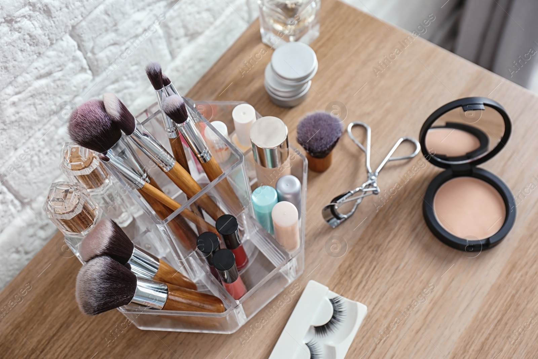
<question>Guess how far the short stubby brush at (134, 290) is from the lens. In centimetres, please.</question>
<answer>That's 47.9 centimetres.</answer>
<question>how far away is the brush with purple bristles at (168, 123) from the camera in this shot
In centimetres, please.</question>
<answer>It's about 51.0 centimetres away.</answer>
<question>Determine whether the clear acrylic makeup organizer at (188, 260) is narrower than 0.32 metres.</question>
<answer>yes</answer>
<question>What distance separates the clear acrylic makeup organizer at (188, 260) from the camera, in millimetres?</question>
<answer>Roughly 547 millimetres from the viewpoint.</answer>
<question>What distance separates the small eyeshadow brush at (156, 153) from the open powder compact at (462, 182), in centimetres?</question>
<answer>Looks like 26.4 centimetres.</answer>
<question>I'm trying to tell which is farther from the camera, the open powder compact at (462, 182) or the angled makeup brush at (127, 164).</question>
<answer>The open powder compact is deeper.</answer>
